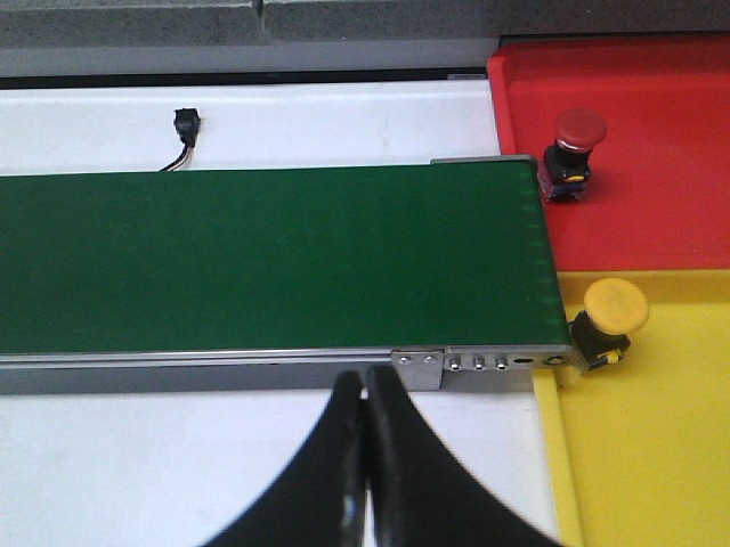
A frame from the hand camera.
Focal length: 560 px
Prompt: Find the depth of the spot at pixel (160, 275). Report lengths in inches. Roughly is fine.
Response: about 15 inches

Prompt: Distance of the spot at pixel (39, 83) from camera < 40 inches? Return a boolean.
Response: true

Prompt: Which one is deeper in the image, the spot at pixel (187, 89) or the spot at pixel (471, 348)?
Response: the spot at pixel (187, 89)

